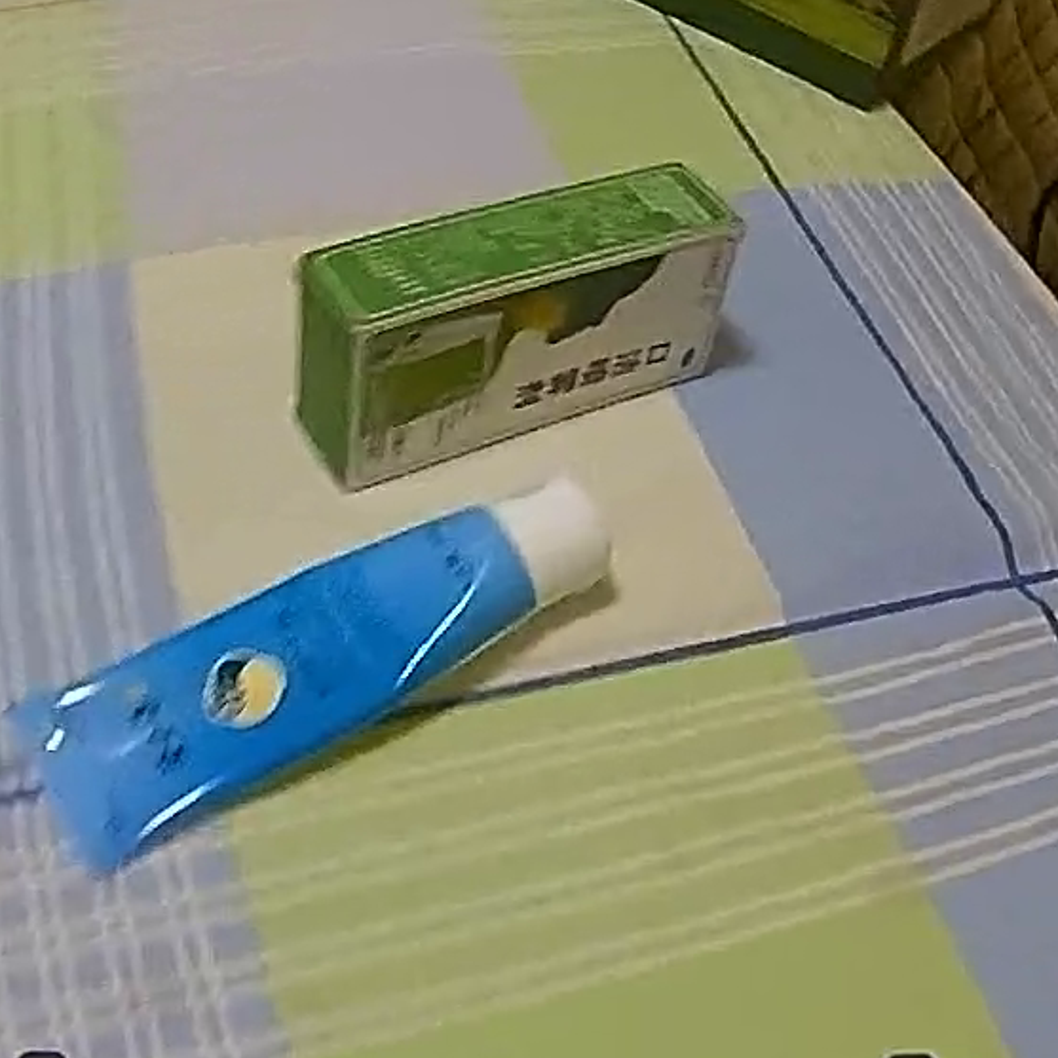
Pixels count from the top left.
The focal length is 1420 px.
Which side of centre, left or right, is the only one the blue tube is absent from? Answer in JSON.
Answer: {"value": "right"}
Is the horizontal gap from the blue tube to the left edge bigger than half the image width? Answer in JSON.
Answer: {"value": "no"}
